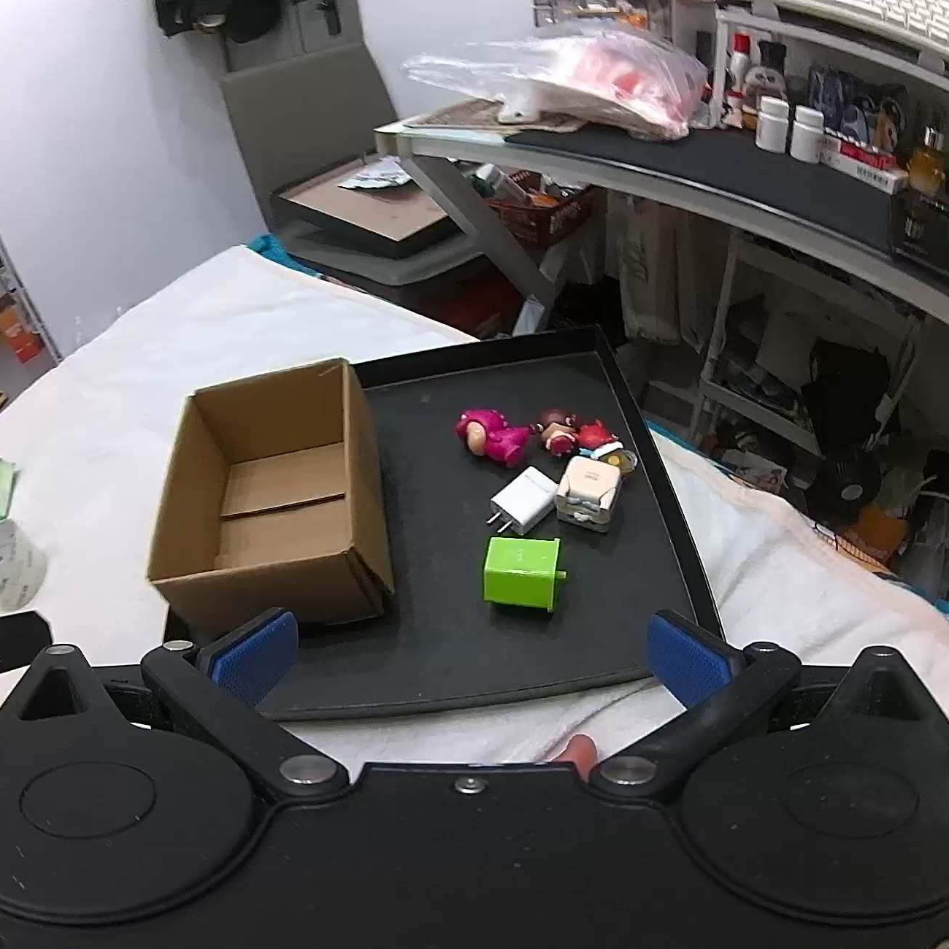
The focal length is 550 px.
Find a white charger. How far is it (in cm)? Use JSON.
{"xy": [524, 501], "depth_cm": 42.6}
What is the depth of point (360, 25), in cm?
91.3
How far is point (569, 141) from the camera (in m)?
0.413
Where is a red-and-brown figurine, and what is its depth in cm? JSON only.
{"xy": [567, 431], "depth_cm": 46.1}
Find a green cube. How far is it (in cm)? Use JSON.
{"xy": [523, 582], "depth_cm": 35.7}
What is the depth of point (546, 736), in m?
0.323
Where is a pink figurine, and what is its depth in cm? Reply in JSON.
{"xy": [491, 435], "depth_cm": 45.6}
